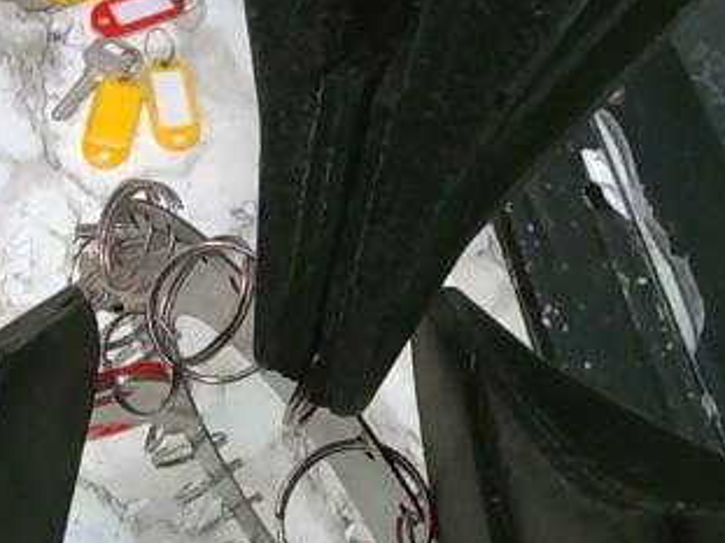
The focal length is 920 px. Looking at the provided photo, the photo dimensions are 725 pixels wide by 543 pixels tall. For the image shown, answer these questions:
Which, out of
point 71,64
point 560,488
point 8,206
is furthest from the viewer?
point 71,64

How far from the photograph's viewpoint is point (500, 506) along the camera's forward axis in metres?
0.094

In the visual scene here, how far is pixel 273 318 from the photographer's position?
116 mm

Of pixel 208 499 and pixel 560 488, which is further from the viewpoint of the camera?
pixel 208 499

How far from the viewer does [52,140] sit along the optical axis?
411 mm

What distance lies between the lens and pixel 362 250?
4.06 inches

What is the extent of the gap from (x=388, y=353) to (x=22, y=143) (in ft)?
1.114

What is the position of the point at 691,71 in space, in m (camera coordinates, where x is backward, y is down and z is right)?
(-0.486, -0.106, 0.173)

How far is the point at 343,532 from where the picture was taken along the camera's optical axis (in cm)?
37.5

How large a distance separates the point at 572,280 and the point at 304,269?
0.340 metres

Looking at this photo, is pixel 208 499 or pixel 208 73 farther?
pixel 208 73

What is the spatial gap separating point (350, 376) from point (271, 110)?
0.123 ft

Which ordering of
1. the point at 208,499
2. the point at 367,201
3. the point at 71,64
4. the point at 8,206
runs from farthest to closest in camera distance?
the point at 71,64 → the point at 8,206 → the point at 208,499 → the point at 367,201

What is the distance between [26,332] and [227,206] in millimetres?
300

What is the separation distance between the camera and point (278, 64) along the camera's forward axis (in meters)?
0.092

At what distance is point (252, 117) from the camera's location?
43.4cm

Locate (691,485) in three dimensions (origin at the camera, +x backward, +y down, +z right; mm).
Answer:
(-72, 16, 25)

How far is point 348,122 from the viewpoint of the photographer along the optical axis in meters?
0.094

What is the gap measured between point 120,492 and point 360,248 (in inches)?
11.52

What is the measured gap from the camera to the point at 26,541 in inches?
4.37

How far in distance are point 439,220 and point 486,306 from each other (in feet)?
1.074

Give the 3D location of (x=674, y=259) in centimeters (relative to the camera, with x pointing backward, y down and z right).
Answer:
(-44.4, -0.6, 14.7)

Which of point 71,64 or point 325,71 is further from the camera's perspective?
point 71,64
